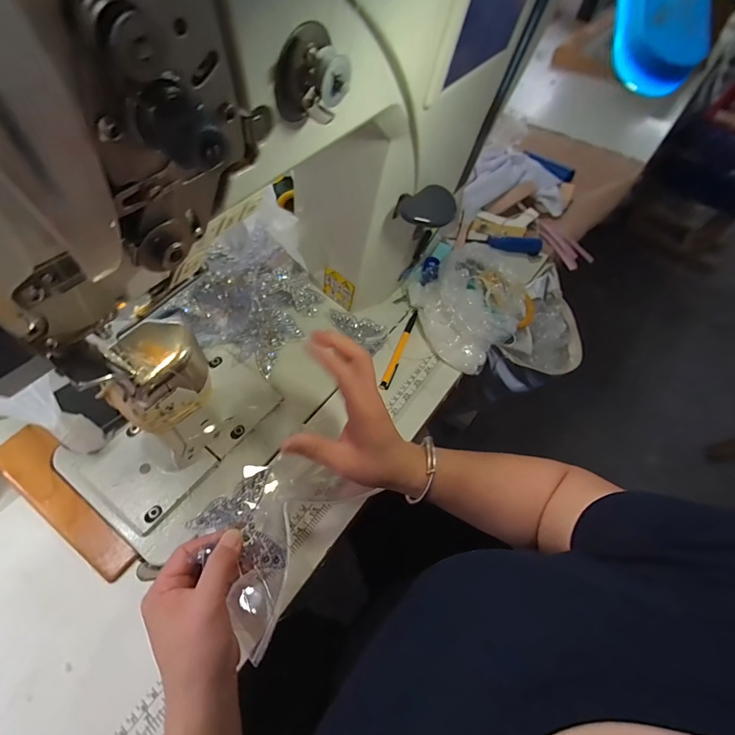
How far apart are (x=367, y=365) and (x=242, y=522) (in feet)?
0.56

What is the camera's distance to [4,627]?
13.61 inches

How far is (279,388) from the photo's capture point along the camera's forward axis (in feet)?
1.57

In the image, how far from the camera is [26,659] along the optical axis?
1.103 ft

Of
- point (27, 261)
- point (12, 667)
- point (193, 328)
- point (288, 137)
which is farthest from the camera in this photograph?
point (193, 328)

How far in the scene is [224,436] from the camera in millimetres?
433

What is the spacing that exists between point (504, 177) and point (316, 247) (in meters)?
0.38

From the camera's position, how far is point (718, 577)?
0.659 feet

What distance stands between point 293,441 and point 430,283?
13.16 inches

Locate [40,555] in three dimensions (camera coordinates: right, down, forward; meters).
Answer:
(-0.316, 0.182, 0.371)

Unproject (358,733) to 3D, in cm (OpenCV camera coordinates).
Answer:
(-0.6, 22.0, 23.0)

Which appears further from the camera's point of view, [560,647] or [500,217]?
[500,217]

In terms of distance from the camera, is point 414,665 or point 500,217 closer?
point 414,665

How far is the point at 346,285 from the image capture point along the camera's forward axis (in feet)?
1.65

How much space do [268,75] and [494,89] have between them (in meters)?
0.32

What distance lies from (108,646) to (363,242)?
459 mm

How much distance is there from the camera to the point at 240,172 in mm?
193

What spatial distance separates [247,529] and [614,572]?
267 mm

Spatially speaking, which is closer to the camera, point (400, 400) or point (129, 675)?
point (129, 675)

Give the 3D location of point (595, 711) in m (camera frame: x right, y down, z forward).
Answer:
(0.109, 0.163, 0.183)

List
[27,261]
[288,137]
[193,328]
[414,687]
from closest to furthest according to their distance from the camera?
1. [27,261]
2. [288,137]
3. [414,687]
4. [193,328]

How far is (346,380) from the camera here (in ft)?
1.06

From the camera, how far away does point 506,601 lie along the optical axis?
25.3cm
